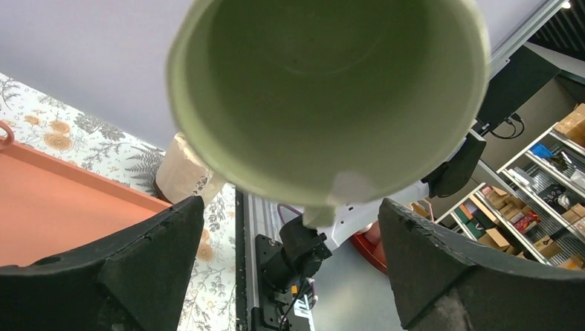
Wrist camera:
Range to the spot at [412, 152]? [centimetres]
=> 11.2 centimetres.
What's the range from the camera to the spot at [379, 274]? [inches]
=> 35.3 inches.
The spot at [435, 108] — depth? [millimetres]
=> 108 millimetres.
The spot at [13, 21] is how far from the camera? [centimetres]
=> 57.4 centimetres.
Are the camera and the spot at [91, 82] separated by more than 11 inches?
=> Yep.
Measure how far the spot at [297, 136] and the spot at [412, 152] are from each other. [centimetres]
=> 5.0 centimetres.
